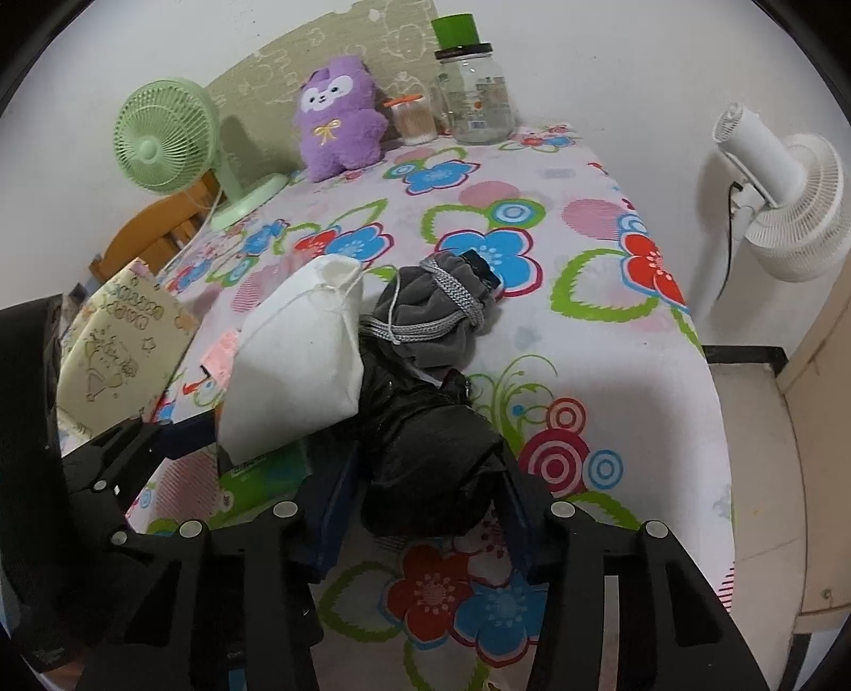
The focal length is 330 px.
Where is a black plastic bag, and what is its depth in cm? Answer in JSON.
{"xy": [432, 456], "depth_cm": 9.7}
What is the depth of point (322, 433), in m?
0.122
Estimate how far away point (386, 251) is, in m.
0.236
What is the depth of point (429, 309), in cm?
14.3
